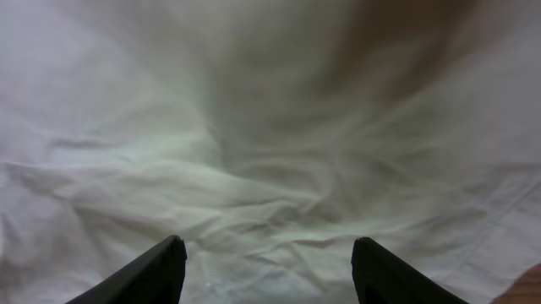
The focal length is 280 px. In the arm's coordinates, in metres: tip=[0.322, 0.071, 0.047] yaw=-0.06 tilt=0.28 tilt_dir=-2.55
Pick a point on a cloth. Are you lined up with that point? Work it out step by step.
Cloth: at (276, 127)
Spot straight below the gripper: (292, 159)
Error right in the image ≈ -0.008 m
Error up in the image ≈ 0.017 m
Image right, in the arm's axes = (cos(yaw), sin(yaw)) = (cos(-0.06), sin(-0.06)) = (0.998, -0.060)
Image up, in the arm's axes = (-sin(yaw), cos(yaw)) = (0.060, 0.998)
Move = error right × image right + error up × image up = -0.008 × (0.998, -0.060) + 0.017 × (0.060, 0.998) = (-0.007, 0.017) m
New position = tip + move = (0.322, 0.071) + (-0.007, 0.017) = (0.315, 0.088) m
Length of the move = √((-0.007)² + 0.017²) = 0.018 m
Lined up (within 0.02 m)? 0.018 < 0.02, so yes
